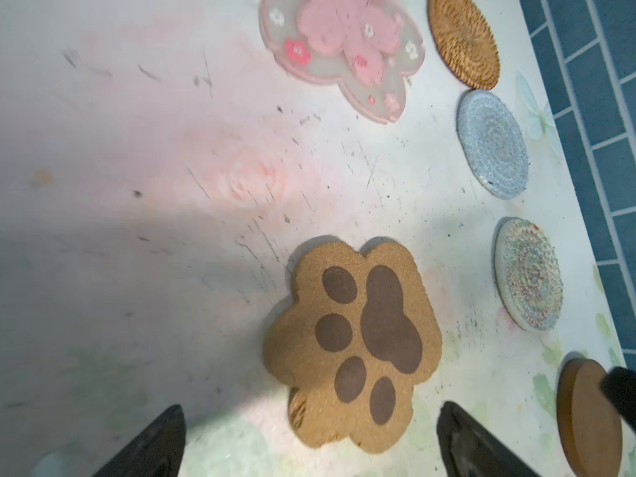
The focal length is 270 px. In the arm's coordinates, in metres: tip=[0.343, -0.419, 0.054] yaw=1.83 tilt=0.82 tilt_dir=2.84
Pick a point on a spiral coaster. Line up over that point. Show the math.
Spiral coaster: at (528, 275)
Spot straight below the gripper: (268, 379)
Error right in the picture ≈ 0.253 m
Error up in the picture ≈ 0.061 m
Picture right, in the arm's axes = (cos(yaw), sin(yaw)) = (cos(1.83), sin(1.83)) = (-0.256, 0.967)
Picture up, in the arm's axes = (-sin(yaw), cos(yaw)) = (-0.967, -0.256)
Move = error right × picture right + error up × picture up = 0.253 × (-0.256, 0.967) + 0.061 × (-0.967, -0.256) = (-0.124, 0.229) m
Goal = tip + move = (0.343, -0.419) + (-0.124, 0.229) = (0.219, -0.190) m
Distance to move = √((-0.124)² + 0.229²) = 0.260 m
Lined up already (within 0.02 m)? 0.260 ≥ 0.02, so no
